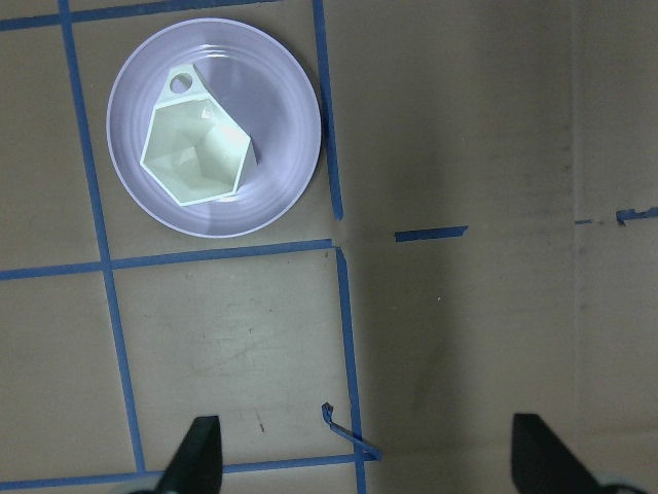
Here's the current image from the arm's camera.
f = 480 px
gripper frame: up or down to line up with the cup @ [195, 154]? up
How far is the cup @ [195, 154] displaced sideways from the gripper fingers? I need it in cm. 14.7 left
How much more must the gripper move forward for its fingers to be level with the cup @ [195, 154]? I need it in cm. 31.6
